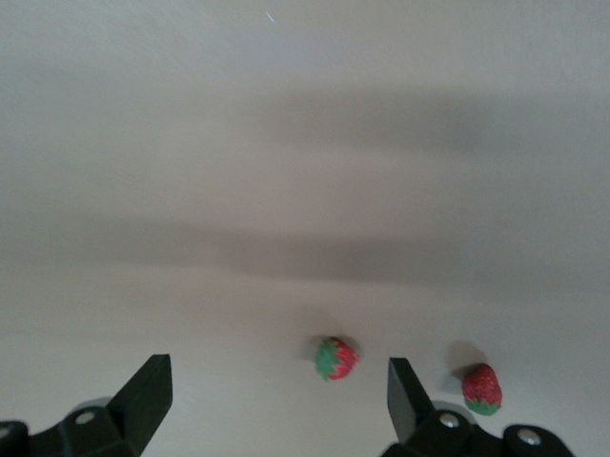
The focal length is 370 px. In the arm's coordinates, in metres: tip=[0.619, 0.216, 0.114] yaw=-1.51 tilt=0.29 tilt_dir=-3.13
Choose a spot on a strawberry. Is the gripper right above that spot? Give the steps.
Strawberry: pixel (481, 390)
Going straight down, the gripper lands at: (292, 247)
Gap right in the image ≈ 0.154 m
Gap up in the image ≈ -0.125 m
Image right, in the arm's axes = (cos(yaw), sin(yaw)) = (cos(-1.51), sin(-1.51)) = (0.061, -0.998)
Image up, in the arm's axes = (-sin(yaw), cos(yaw)) = (0.998, 0.061)
Move = gap right × image right + gap up × image up = 0.154 × (0.061, -0.998) + (-0.125) × (0.998, 0.061) = (-0.115, -0.161) m
Target = tip + move = (0.619, 0.216) + (-0.115, -0.161) = (0.504, 0.055) m
Length of the move = √((-0.115)² + (-0.161)²) = 0.198 m
Lined up (within 0.02 m)? 0.198 ≥ 0.02, so no
